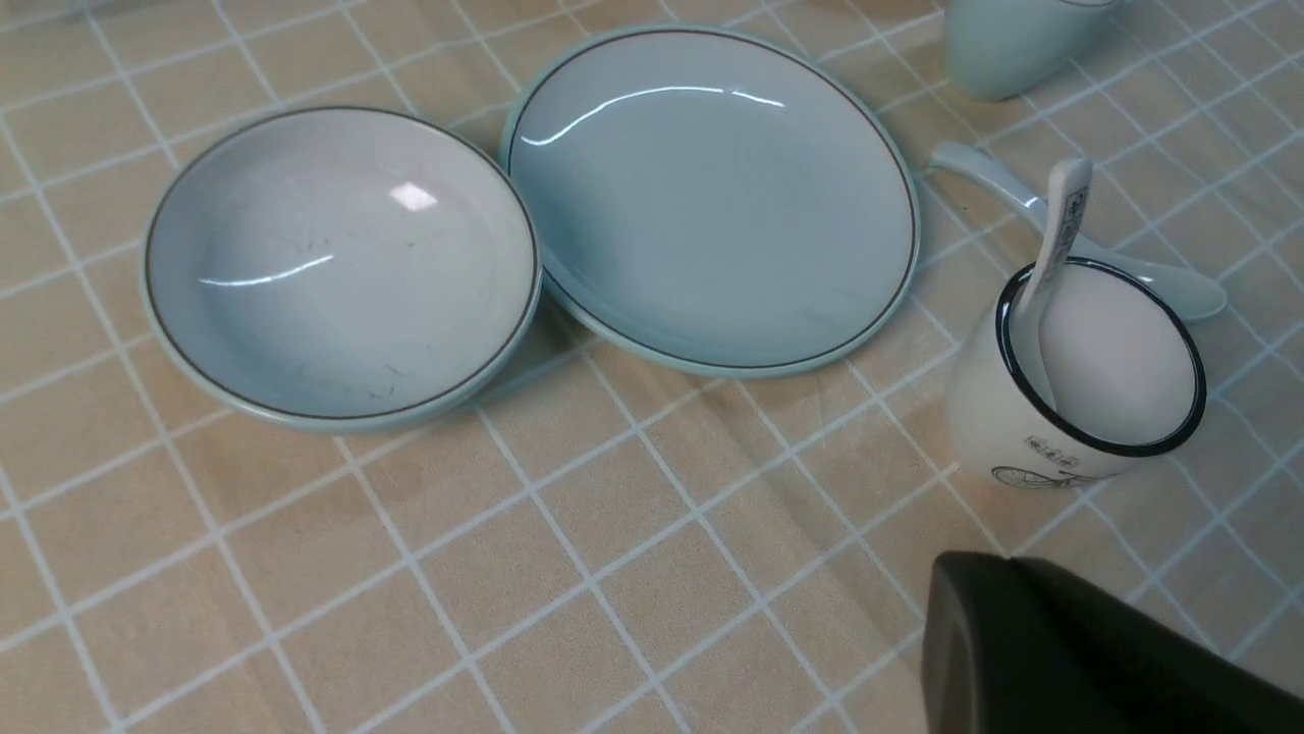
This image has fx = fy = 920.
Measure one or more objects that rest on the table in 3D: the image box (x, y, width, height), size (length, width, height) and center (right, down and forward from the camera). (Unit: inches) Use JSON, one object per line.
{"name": "white enamel mug", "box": [944, 257, 263, 231], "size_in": [3.0, 2.9, 3.0], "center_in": [5.7, 0.5, 13.6]}
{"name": "light blue bowl", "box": [142, 107, 400, 327], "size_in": [5.0, 5.0, 1.6], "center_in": [-4.3, -1.2, 13.1]}

